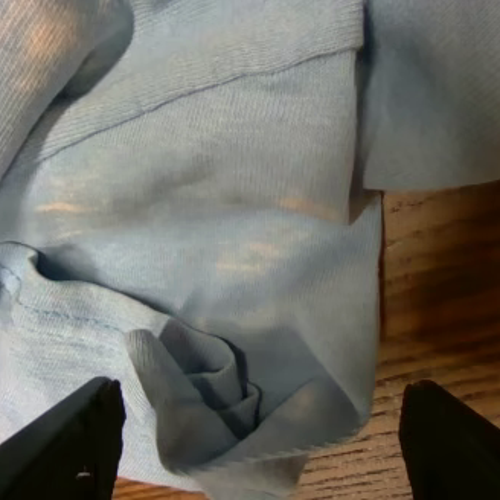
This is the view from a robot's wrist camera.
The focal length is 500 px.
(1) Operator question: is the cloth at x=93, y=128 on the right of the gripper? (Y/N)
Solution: N
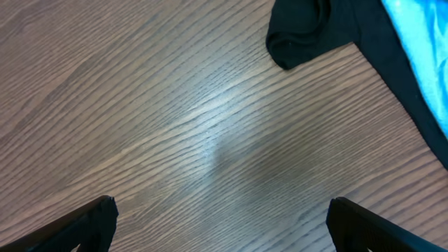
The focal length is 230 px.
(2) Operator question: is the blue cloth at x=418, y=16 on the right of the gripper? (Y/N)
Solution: Y
